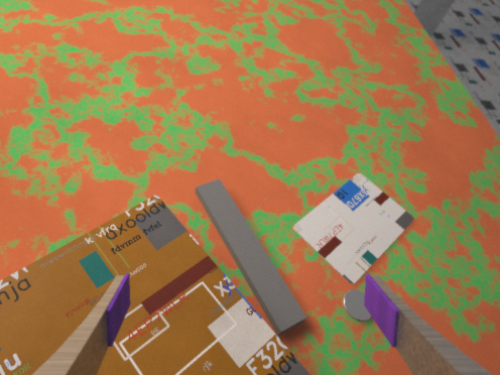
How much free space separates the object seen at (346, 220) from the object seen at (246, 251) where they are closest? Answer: 3.2 centimetres
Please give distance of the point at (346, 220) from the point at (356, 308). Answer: 6.6 centimetres
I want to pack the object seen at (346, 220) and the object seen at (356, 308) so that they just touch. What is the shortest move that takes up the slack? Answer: 0.4 centimetres
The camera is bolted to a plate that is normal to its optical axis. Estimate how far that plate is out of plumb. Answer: 51°
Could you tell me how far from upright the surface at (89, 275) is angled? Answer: 90°
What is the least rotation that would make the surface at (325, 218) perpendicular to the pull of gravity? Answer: 0°
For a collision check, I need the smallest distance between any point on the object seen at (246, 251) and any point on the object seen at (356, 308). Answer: 3.0 centimetres
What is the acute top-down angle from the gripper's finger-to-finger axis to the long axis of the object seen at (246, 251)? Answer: 61°
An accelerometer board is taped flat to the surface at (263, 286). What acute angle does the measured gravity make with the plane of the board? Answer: 90°
